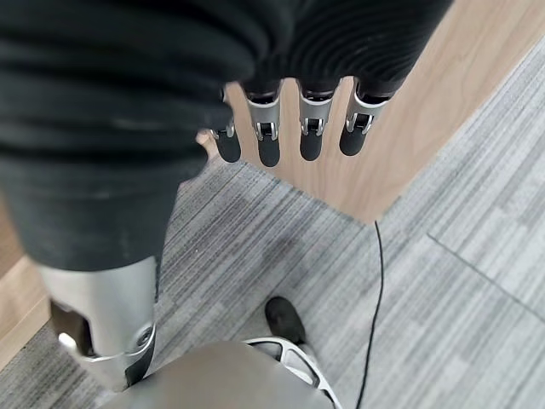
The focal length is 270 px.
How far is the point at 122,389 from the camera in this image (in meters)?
0.106

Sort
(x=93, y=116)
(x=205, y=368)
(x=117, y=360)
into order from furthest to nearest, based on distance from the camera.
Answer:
(x=205, y=368), (x=117, y=360), (x=93, y=116)

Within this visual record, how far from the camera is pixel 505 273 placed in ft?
1.954

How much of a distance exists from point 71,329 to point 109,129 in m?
0.059

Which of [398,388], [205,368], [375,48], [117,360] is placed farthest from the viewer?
[398,388]

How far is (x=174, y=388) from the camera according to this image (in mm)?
107

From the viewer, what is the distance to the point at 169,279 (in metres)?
0.635

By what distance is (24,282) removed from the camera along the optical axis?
1.955ft

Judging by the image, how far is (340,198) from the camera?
544mm

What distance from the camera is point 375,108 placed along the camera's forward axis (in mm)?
118

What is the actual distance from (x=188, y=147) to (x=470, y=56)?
24.9 centimetres

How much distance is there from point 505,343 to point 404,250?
27.8 cm

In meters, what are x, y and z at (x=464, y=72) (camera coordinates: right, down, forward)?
(0.165, -0.116, 0.214)

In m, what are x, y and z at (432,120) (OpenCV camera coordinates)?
(0.176, -0.098, 0.273)

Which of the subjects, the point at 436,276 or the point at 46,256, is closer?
the point at 46,256

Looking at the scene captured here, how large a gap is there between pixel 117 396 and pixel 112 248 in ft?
0.273

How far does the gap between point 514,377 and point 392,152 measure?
0.592m

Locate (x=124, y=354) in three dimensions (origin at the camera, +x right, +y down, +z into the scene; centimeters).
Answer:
(-4.4, 4.5, 8.8)

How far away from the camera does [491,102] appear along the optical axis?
695mm

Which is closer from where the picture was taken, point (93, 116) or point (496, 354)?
point (93, 116)

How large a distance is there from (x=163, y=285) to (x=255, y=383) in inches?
22.64

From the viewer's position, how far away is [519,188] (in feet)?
2.079
